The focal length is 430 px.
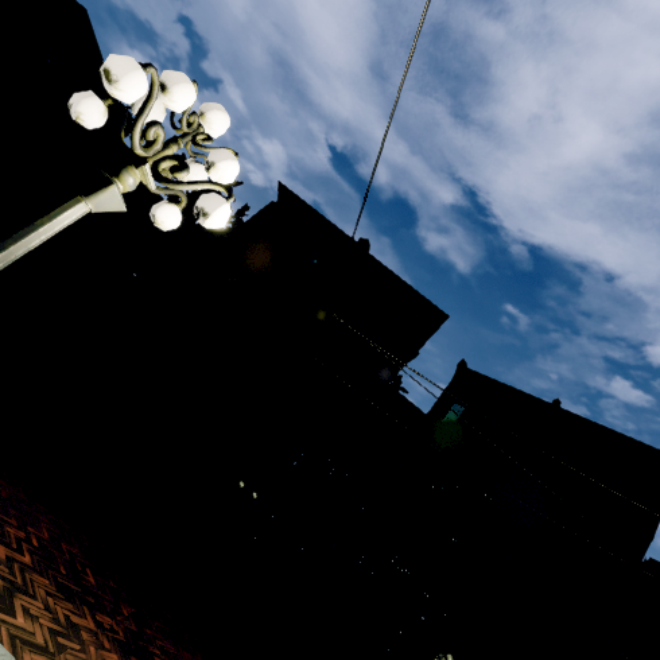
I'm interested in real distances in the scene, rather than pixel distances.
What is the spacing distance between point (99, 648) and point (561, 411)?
2040 centimetres

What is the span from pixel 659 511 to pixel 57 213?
21.8 m

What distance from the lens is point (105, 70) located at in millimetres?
2552

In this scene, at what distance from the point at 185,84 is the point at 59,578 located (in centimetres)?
534

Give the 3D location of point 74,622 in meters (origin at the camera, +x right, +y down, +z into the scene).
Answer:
(-2.56, 2.95, 4.39)

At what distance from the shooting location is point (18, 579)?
4.29 metres

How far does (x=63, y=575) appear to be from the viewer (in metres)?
5.12

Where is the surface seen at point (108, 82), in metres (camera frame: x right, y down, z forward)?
(-1.26, -1.42, 2.58)

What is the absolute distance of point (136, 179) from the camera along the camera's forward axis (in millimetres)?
3134

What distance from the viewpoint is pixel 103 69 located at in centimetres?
256

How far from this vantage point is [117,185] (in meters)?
3.06

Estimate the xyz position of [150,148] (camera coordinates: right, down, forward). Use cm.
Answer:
(-126, -128, 314)

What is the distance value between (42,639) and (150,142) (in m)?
4.21

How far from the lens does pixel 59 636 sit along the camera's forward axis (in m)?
4.00

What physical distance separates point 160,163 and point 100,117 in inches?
23.9

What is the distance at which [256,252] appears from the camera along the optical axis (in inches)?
897

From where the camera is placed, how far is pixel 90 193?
2.94 metres
